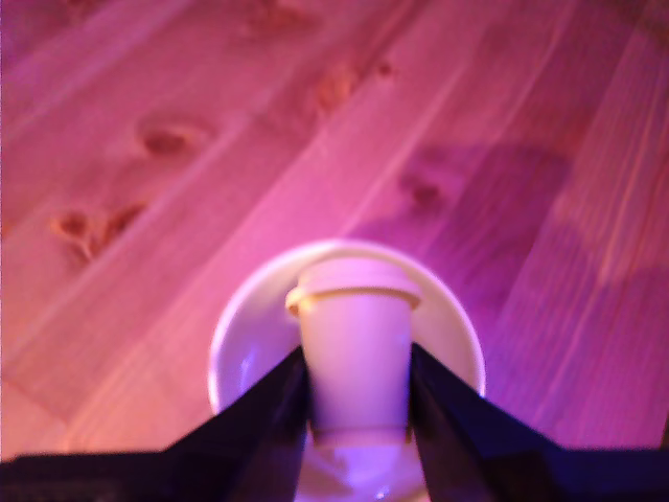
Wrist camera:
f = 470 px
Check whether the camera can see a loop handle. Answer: no
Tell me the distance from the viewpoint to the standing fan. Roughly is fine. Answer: not in this picture
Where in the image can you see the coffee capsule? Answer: (354, 346)
